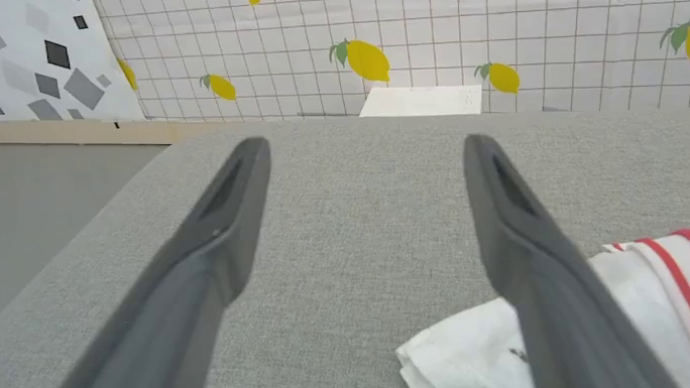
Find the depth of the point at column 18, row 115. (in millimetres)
About 1331 millimetres from the camera.

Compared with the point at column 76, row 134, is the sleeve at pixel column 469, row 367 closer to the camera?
yes

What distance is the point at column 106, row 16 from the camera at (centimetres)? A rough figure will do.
Somewhere near 105 centimetres.

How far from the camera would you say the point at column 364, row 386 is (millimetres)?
Somewhere near 251 millimetres.

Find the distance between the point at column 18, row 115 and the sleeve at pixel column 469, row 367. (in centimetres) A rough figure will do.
Approximately 148 centimetres.

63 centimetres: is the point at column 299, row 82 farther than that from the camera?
yes

